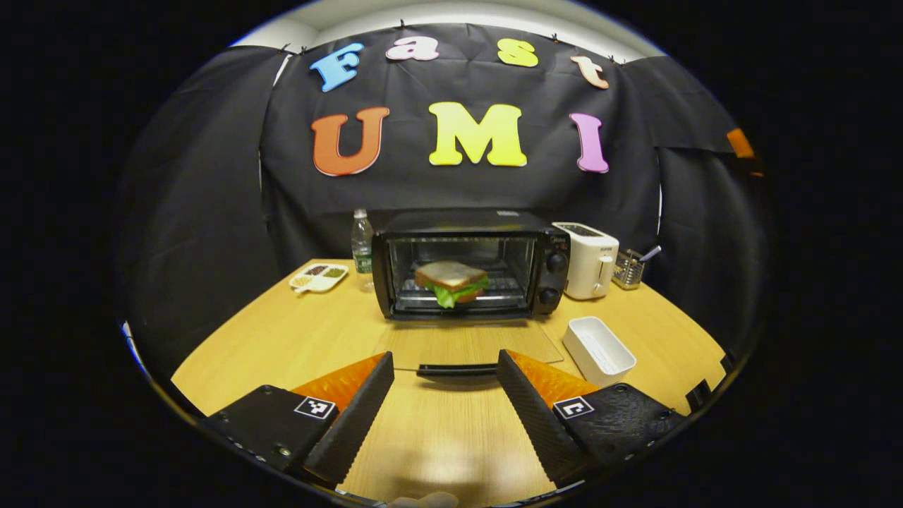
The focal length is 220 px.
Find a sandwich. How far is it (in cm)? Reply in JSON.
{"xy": [456, 281], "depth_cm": 38.3}
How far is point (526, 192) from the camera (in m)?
0.705
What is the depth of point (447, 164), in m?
0.684
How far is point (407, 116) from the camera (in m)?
0.623
